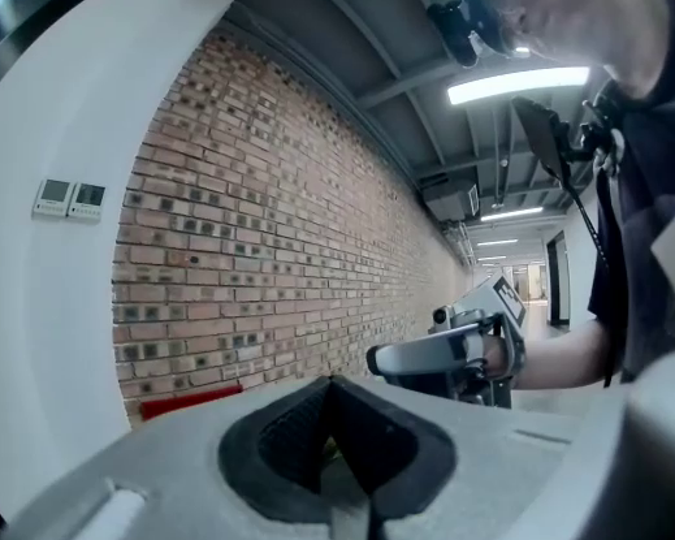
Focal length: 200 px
### how far away is the spot at (x=191, y=354) from the camera in this shot
Answer in meters.
The spot at (x=191, y=354) sits about 0.54 m away.

### Give me the range from the camera to the spot at (x=156, y=340). Answer in meters.
0.46 m from the camera.

### Out of the spot at (x=204, y=309) and the spot at (x=393, y=119), which is closer in?
The spot at (x=204, y=309), it seems.

### Which is nearest the camera out of the spot at (x=449, y=159) and the spot at (x=467, y=254)?
The spot at (x=449, y=159) is closer.

### For this image, determine the depth of the spot at (x=459, y=208). Answer in meters.
About 2.80 m.

### If you stretched a string from the spot at (x=467, y=254) straight to the spot at (x=156, y=340), how long would it be, in meters?
roughly 6.15 m

